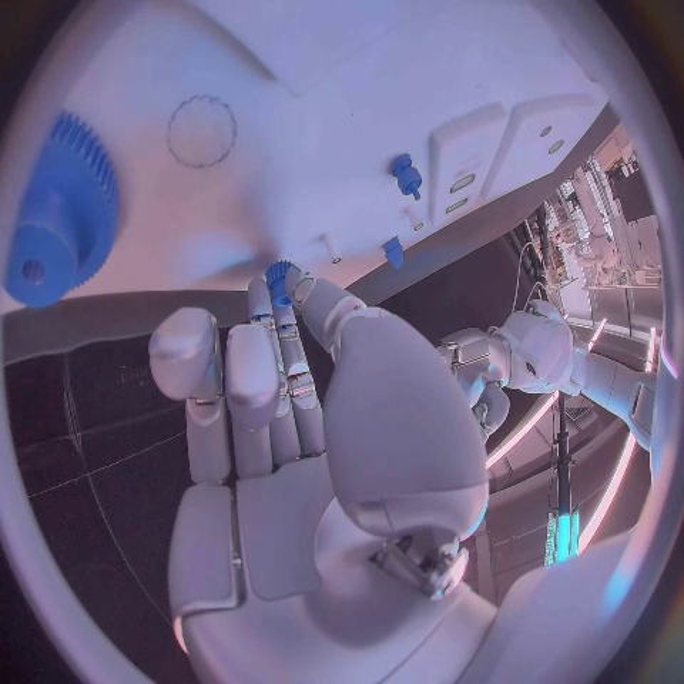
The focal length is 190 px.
Looking at this photo, what's the depth of the point at 329,194? Measure in centimeters. Answer in JSON. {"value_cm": 9.9}
How much farther from the camera is the point at 334,274 than the point at 299,214? Measure in centimeters. Answer in JSON. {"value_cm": 12.0}
What's nearer the camera in this picture, the point at 250,200 or the point at 321,250? Answer in JSON. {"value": "point at 250,200"}
Report the point-to-point distance between the point at 319,223 and the point at 468,191. Measure in centimeters. Answer in JSON. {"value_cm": 13.8}
Where along the depth axis is the point at 468,191, counting from the camera? Measure in centimeters. Answer in JSON. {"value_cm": 12.9}
